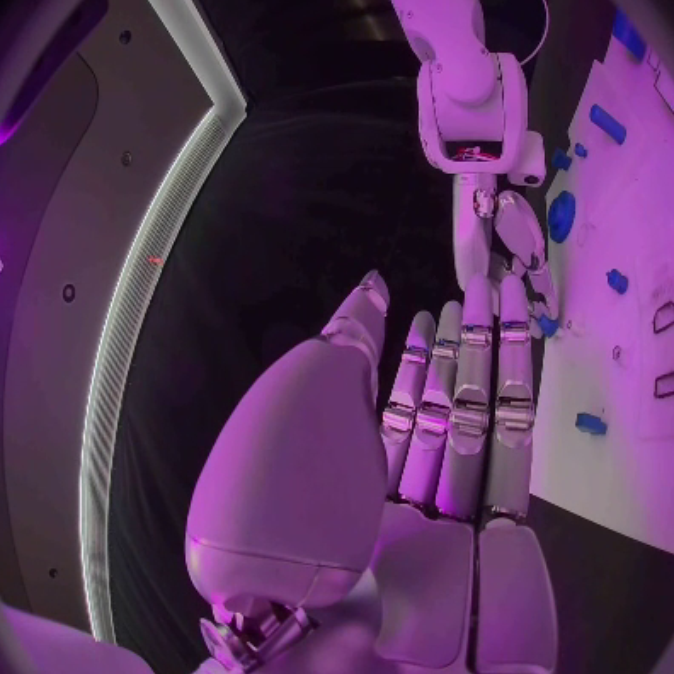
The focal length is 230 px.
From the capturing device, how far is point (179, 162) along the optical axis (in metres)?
1.034

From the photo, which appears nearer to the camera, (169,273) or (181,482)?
(181,482)

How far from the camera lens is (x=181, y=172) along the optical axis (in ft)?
3.430

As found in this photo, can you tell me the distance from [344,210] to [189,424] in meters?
0.798

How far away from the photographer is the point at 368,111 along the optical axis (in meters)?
0.922

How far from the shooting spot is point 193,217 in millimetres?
1060

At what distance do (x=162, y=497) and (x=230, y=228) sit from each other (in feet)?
2.987

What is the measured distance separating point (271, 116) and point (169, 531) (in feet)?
5.733

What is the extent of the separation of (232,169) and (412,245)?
3.395 ft

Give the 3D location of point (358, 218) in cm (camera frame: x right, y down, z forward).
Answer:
(6.6, -31.3, 73.1)

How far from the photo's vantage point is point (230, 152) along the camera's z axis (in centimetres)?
116.2

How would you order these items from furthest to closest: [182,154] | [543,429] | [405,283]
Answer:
[182,154] > [405,283] > [543,429]

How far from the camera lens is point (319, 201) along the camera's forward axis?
80.5 cm

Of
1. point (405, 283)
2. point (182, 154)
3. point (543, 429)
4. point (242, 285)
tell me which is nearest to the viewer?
point (543, 429)

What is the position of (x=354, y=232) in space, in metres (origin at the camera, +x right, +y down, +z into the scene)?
(0.054, -0.269, 0.718)

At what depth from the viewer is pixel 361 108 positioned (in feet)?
3.110

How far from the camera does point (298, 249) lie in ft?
2.498

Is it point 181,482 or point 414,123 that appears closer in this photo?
point 181,482

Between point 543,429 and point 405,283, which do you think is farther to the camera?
point 405,283

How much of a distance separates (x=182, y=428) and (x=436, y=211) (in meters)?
1.035

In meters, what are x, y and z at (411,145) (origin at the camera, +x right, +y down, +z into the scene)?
(0.276, -0.609, 0.775)

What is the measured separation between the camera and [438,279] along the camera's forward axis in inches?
23.33

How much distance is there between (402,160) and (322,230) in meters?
0.375
